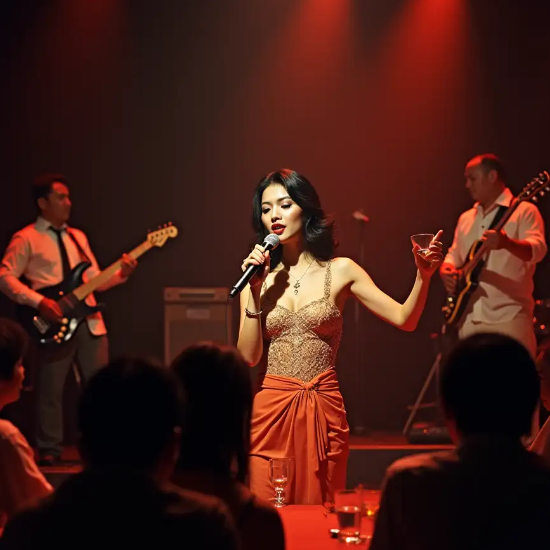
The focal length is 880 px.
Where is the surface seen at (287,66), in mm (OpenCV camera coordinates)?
(96, -1651, 7000)

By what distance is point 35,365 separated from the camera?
6.20 m

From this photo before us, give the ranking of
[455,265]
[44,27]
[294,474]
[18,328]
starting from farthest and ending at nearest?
1. [44,27]
2. [455,265]
3. [294,474]
4. [18,328]

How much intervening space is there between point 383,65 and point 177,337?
272 cm

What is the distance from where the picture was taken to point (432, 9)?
6994 millimetres

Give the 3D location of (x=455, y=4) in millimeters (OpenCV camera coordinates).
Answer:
(1424, -2135, 6983)

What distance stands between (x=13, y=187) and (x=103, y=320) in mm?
1250

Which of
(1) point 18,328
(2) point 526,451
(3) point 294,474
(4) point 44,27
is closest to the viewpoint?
(2) point 526,451

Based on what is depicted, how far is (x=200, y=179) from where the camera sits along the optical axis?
23.0 feet

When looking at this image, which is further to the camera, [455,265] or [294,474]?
[455,265]

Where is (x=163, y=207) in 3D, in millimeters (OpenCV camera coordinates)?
(-880, -538, 6972)

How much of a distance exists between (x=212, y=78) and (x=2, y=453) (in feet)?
18.0

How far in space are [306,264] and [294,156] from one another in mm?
3833

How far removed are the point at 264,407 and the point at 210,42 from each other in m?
4.54

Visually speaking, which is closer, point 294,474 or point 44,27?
point 294,474

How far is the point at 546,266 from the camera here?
7.01 metres

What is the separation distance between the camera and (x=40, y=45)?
6.87 metres

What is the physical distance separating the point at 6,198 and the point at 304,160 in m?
2.35

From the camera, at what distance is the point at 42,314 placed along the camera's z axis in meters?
5.70

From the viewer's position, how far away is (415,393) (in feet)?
23.0

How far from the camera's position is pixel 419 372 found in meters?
7.04

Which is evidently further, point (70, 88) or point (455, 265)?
point (70, 88)

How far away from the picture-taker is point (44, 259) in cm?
586
